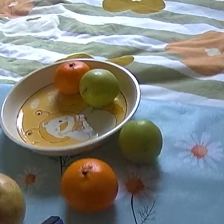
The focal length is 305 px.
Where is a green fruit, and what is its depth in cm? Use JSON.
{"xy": [140, 141], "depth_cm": 34.4}
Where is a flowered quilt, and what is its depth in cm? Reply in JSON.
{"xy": [142, 21], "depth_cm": 102.4}
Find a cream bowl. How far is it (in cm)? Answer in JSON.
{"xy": [8, 127], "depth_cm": 37.7}
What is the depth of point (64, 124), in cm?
41.1
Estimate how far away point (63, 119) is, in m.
0.418
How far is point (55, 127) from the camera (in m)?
0.408
